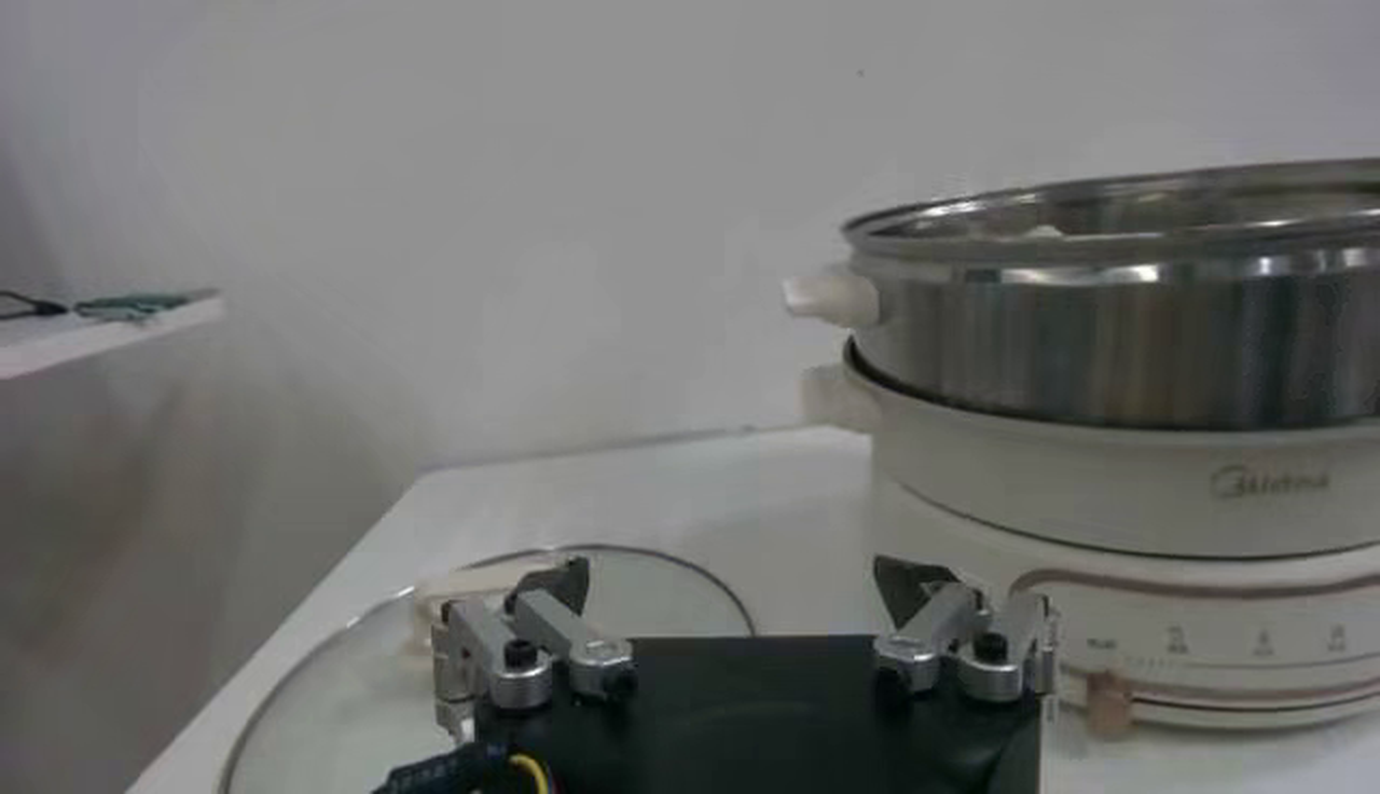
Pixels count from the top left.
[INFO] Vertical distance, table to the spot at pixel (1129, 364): 17.5 cm
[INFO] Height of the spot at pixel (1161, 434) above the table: 14.9 cm
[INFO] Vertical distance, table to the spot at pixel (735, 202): 22.6 cm
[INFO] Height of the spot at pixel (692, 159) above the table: 26.9 cm
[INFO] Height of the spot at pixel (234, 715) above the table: 0.0 cm
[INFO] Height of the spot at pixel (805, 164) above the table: 25.1 cm
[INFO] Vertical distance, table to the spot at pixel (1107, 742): 0.0 cm
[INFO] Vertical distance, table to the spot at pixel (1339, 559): 9.1 cm
